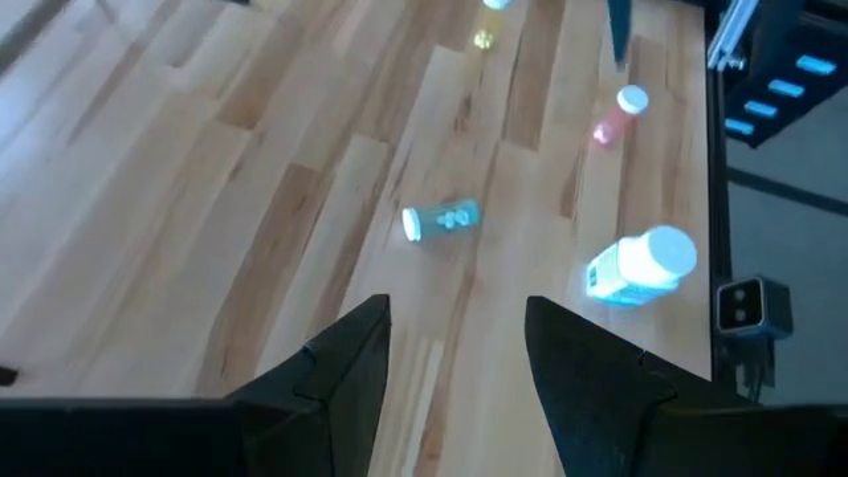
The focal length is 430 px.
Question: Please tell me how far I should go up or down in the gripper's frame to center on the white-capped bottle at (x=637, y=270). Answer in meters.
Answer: You'd move 0.073 m down.

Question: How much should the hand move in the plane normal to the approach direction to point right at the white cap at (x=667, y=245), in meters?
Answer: Move 0.162 m right and 0.052 m down.

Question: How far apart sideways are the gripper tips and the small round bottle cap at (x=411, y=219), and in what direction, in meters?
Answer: Looks like 0.024 m left.

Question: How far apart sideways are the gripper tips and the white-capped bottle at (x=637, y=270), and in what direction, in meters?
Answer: Looks like 0.146 m right.

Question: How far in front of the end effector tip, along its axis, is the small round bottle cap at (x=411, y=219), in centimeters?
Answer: 25.2 cm in the pointing direction.

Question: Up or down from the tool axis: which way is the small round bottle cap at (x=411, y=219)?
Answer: Move down.

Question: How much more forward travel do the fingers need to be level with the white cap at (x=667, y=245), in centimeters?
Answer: I'd say 19.3 cm.

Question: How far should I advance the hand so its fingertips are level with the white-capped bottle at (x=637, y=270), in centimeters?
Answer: Still 19.6 cm.

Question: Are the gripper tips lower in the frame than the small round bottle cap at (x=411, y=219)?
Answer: Yes.

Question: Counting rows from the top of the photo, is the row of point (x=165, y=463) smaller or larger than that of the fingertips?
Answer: The row number is larger for point (x=165, y=463).

